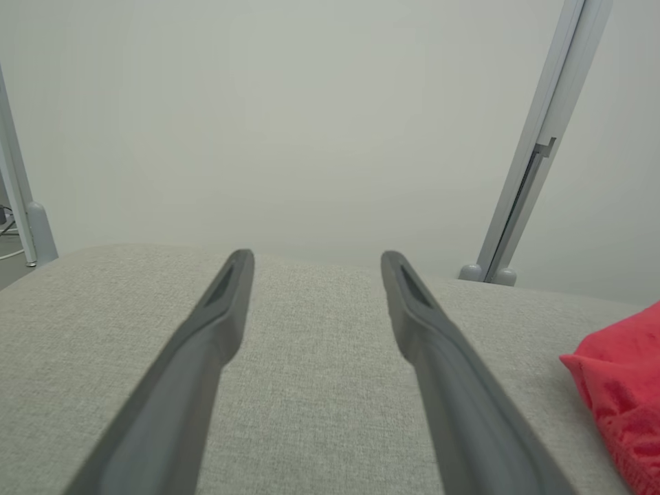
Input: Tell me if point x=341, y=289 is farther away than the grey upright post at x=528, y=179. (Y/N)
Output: N.
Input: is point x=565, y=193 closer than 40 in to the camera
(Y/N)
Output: Y.
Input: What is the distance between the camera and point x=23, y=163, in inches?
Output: Approximately 27.3 in.
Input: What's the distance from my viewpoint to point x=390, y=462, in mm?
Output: Approximately 194 mm.
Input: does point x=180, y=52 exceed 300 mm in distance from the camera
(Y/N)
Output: Y.
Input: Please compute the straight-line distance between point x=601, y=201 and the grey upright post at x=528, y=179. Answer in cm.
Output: Approximately 13.9 cm.
